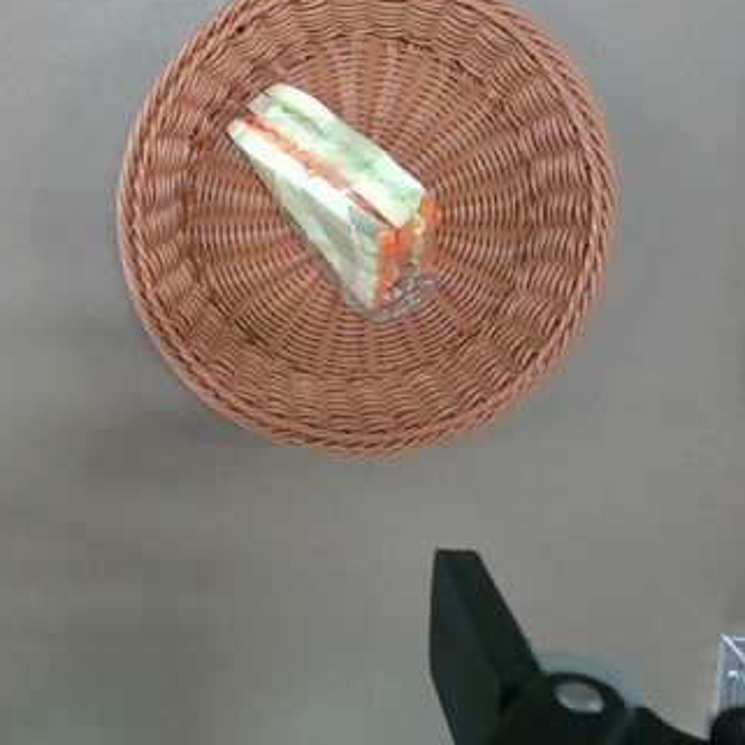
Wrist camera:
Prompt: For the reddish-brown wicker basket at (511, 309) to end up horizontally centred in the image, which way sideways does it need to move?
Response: left

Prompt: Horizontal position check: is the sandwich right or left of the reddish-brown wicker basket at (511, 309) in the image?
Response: left

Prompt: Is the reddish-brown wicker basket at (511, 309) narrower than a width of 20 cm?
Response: No

